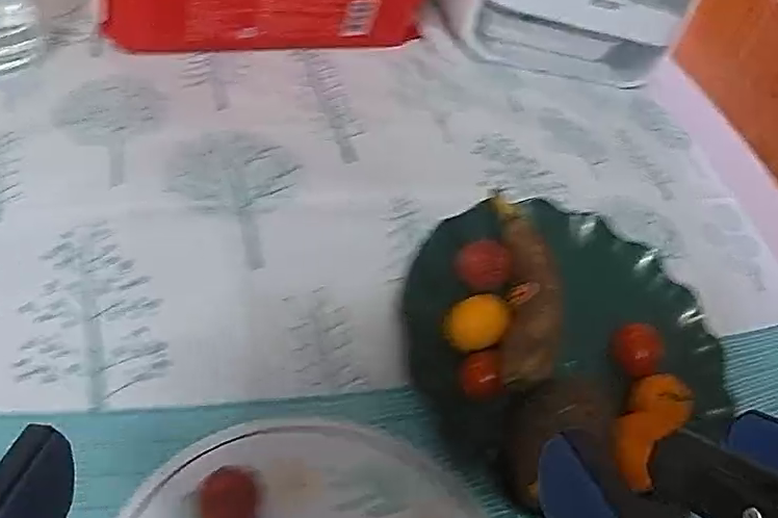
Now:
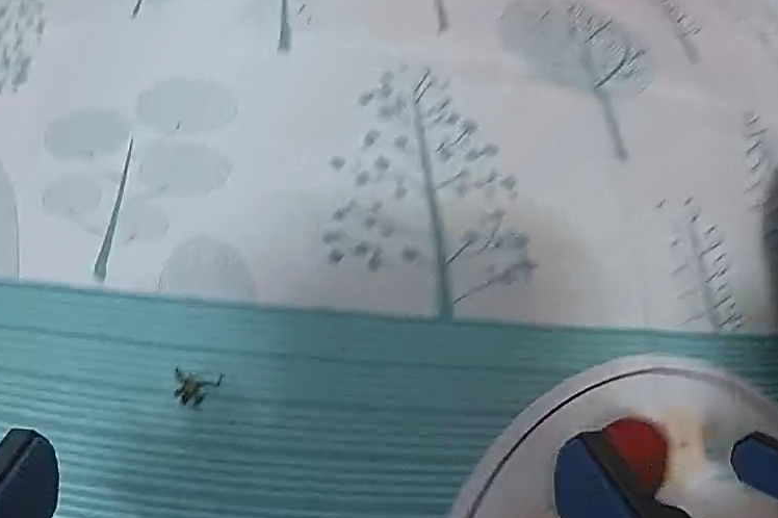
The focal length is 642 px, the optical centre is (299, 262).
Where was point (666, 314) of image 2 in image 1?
[283, 386]
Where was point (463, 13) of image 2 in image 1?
[135, 166]
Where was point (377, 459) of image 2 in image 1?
hidden
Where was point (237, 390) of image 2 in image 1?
out of view
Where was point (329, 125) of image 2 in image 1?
[22, 279]
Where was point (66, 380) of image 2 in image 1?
out of view
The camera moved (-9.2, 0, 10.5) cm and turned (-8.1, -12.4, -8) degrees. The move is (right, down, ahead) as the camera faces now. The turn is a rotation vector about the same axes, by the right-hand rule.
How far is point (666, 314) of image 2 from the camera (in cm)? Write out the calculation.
Same point in image 1: (283, 386)
Lens distortion: too large to triangulate
Depth by eye ≈ 23.5 cm
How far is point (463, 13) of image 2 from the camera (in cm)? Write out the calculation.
Same point in image 1: (135, 166)
Lens distortion: too large to triangulate
Depth by eye ≈ 31.7 cm
